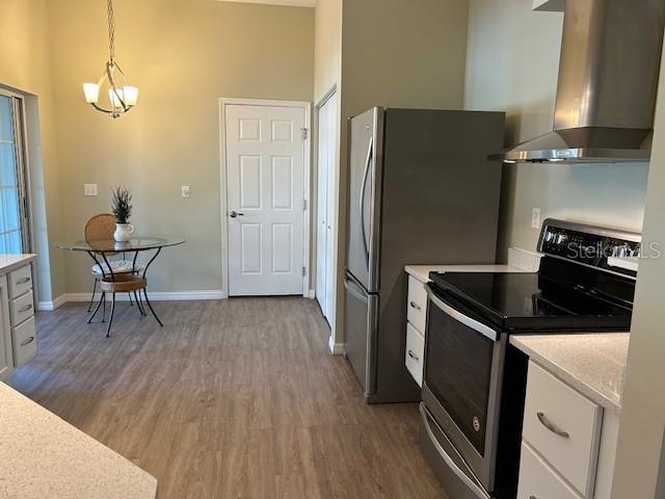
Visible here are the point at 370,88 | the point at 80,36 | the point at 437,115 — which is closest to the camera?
the point at 437,115

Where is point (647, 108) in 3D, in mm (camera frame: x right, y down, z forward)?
(1094, -488, 1677)

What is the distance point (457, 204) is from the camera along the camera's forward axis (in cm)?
275

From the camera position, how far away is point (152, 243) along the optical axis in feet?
13.3

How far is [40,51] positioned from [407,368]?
426 cm

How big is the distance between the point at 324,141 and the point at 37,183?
8.78 ft

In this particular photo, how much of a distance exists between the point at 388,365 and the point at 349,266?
2.44 feet

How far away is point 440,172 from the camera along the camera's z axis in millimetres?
2709

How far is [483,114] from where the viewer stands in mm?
2680

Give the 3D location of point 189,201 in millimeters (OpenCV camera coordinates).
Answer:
(-1478, -500, 5000)

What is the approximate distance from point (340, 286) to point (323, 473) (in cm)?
154

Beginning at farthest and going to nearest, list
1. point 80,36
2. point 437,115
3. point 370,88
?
1. point 80,36
2. point 370,88
3. point 437,115

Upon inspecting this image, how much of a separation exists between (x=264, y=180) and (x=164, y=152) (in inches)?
40.6

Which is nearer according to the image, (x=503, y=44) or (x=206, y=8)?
(x=503, y=44)

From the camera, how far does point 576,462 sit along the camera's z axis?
126 cm

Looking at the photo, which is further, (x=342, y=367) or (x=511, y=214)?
(x=342, y=367)

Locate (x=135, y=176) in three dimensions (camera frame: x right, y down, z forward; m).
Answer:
(-1.99, -0.74, 4.88)

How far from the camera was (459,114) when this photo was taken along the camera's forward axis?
2.67 metres

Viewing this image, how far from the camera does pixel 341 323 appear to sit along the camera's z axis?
3621mm

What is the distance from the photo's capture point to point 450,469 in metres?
2.03

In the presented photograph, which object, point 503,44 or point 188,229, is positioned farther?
point 188,229

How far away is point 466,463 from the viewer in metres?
1.85

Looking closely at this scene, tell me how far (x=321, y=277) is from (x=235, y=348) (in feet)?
4.24
